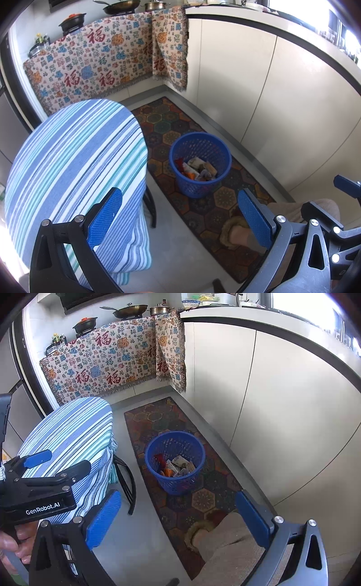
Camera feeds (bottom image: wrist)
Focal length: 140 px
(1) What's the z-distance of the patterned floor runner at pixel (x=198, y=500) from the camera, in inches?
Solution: approximately 26.9 in
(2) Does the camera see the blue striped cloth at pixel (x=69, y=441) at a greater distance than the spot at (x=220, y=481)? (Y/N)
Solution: N
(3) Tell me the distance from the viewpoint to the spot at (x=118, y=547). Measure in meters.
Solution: approximately 0.540 m
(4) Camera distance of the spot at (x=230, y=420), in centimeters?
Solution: approximately 65.6 cm
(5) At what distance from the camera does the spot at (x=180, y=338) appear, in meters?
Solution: approximately 0.660 m
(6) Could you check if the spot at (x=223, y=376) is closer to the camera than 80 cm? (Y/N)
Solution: Y
